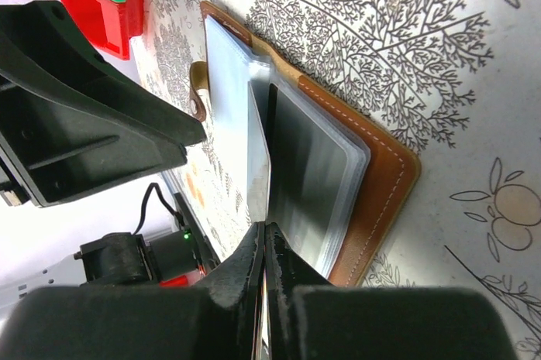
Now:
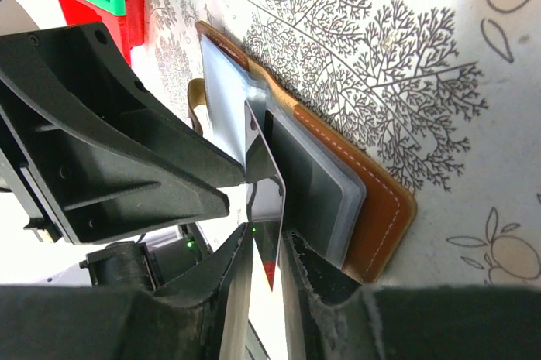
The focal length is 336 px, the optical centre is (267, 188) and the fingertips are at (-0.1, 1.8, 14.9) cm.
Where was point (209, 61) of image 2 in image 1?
[212, 41]
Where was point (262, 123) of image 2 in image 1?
[265, 97]
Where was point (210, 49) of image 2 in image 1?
[213, 29]
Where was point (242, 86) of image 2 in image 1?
[245, 62]
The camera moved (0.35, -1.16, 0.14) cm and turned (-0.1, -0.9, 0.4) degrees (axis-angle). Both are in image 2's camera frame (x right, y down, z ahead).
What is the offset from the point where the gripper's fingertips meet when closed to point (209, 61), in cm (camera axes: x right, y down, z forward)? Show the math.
Match in image 1: (212, 41)
Lens distortion: small
Without the rotation = (212, 41) rotated by (0.1, 0.9, -0.4) degrees = (216, 41)
Shift in y = 41 - 61 = -20 px
Pixels from centre = 41 - 188 = -147 px
Depth = (focal length * move down - pixels from centre * move ahead) / shift = (336 * (-1.16) - (-147) * 0.14) / (-20) = (-389.76 - (-20.58)) / (-20) = -369.18 / (-20) = 18.5 cm
Right of the camera = (x - centre x) * depth / focal length = (209 - 267) * 18.5 / 336 = -3.2 cm
Down from the camera = (y - centre y) * depth / focal length = (61 - 188) * 18.5 / 336 = -7.0 cm
Offset = (right, down, depth) - fingertips = (-3.2, -7.0, 18.5) - (-0.1, 1.8, 14.9) = (-3.1, -8.8, 3.6) cm
Between the fingers? no
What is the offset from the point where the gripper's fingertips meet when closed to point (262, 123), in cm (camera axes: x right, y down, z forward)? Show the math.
Match in image 1: (265, 97)
Lens distortion: small
Without the rotation = (265, 97) rotated by (0.1, 0.9, -0.4) degrees = (270, 96)
Shift in y = 96 - 123 = -27 px
Pixels from centre = 96 - 188 = -92 px
Depth = (focal length * move down - pixels from centre * move ahead) / shift = (336 * (-1.16) - (-92) * 0.14) / (-27) = (-389.76 - (-12.88)) / (-27) = -376.88 / (-27) = 14.0 cm
Right of the camera = (x - centre x) * depth / focal length = (262 - 267) * 14.0 / 336 = -0.2 cm
Down from the camera = (y - centre y) * depth / focal length = (123 - 188) * 14.0 / 336 = -2.7 cm
Offset = (right, down, depth) - fingertips = (-0.2, -2.7, 14.0) - (-0.1, 1.8, 14.9) = (-0.1, -4.5, -0.9) cm
Between the fingers? no
